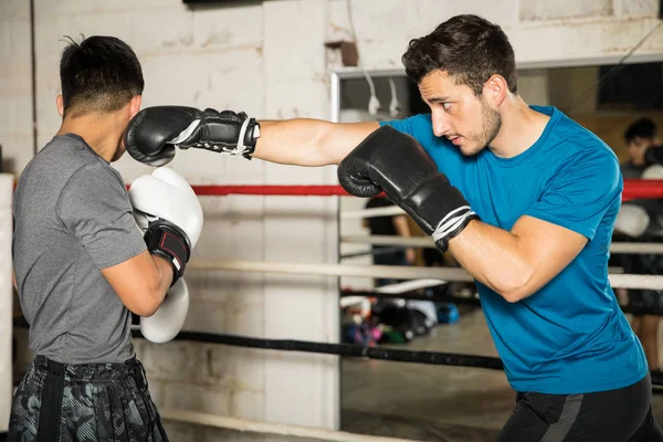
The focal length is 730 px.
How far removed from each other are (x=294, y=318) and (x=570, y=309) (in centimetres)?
170

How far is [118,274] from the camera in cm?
138

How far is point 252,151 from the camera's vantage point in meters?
1.78

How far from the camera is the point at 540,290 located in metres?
1.49

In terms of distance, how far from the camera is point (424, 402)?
13.1ft

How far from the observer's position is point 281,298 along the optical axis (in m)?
3.04

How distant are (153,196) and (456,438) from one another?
2.29 metres

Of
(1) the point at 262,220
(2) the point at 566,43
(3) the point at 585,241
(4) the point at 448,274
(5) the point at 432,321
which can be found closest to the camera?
(3) the point at 585,241

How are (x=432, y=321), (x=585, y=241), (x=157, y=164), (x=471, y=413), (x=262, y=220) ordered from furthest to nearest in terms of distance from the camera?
(x=432, y=321)
(x=471, y=413)
(x=262, y=220)
(x=157, y=164)
(x=585, y=241)

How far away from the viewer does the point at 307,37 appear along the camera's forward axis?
2.95m

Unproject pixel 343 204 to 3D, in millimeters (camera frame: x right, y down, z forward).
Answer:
(107, -148, 6695)

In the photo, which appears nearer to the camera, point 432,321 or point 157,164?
point 157,164

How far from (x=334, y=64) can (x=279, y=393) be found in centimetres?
139

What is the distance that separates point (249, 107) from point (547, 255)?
196 centimetres

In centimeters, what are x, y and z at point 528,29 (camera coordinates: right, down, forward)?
(72, -70, 265)

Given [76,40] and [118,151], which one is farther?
[76,40]

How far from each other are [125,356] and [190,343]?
5.70ft

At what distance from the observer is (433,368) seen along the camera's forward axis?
4.81m

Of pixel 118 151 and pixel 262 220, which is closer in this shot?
pixel 118 151

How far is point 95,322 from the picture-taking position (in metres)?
1.48

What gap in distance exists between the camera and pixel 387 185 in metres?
1.42

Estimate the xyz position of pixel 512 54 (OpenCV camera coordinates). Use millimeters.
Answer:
(377, -347, 1517)

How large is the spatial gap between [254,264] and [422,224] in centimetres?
106
